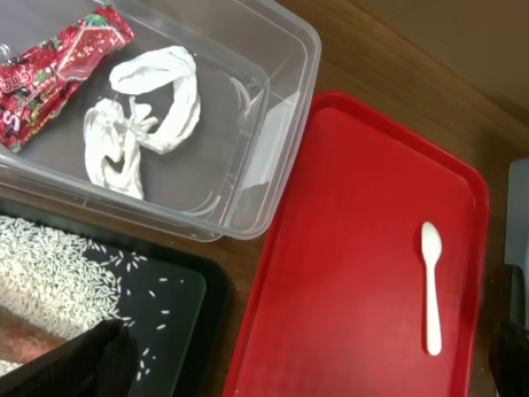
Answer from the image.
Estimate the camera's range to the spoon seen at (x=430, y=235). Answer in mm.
461
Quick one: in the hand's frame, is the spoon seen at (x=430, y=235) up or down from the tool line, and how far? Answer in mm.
161 down
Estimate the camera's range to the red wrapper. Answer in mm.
274
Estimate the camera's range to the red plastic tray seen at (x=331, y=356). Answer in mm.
381
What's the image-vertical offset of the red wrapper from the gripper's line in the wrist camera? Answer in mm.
26 up
